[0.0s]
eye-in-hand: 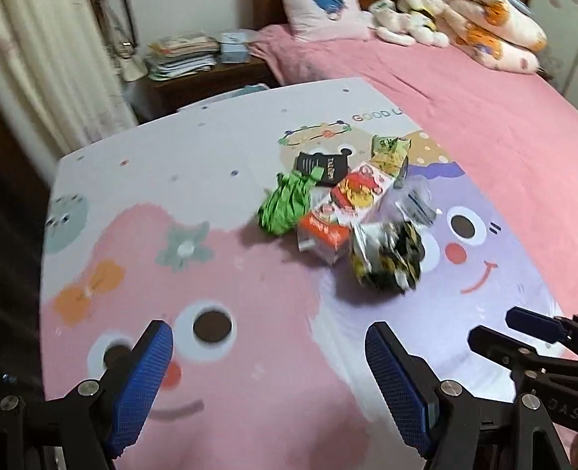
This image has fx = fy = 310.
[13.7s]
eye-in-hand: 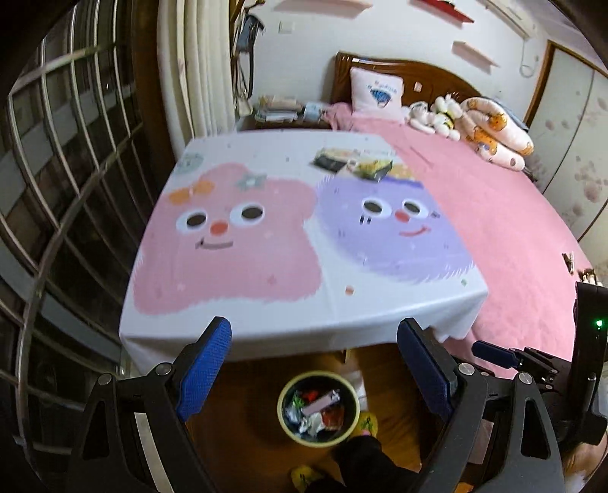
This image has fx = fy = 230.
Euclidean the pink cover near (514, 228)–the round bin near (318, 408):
116 cm.
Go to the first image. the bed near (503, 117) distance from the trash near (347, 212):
99 cm.
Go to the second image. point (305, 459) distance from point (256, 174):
98 cm.
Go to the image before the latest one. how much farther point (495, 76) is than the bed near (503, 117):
27 cm.
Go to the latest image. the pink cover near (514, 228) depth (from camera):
82 cm.
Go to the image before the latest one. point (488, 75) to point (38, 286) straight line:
195 cm.
